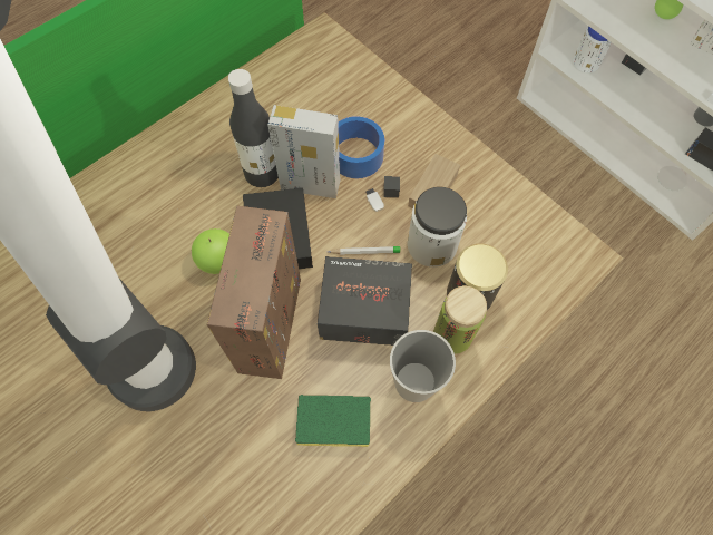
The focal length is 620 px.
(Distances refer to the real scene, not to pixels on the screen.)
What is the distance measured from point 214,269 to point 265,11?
22.82 inches

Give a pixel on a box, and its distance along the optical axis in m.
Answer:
(364, 301), 0.890 m

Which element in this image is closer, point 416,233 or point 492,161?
point 416,233

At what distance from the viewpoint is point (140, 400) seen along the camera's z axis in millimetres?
867

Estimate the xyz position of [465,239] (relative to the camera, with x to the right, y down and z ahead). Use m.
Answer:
(0.178, -0.046, 1.013)

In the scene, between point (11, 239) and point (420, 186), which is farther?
point (420, 186)

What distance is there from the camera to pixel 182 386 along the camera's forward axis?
2.884ft

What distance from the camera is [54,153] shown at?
48.5 cm

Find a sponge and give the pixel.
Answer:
(333, 420)

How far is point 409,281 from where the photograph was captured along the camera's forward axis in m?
0.903

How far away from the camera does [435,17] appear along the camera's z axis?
7.789 ft

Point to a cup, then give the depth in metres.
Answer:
(421, 365), 0.920 metres

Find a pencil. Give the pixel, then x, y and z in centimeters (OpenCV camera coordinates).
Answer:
(367,250), at (1.7, -2.7, 99.2)

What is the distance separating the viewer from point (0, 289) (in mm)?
974

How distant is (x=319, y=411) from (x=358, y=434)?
63 mm

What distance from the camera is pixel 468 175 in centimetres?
106.5

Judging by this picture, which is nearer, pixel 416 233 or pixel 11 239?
pixel 11 239

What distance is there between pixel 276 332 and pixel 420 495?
1018 millimetres

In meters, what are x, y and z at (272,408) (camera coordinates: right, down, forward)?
(-0.120, 0.202, 0.897)

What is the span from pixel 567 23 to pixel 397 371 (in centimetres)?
157.9

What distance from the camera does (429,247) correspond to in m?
0.929
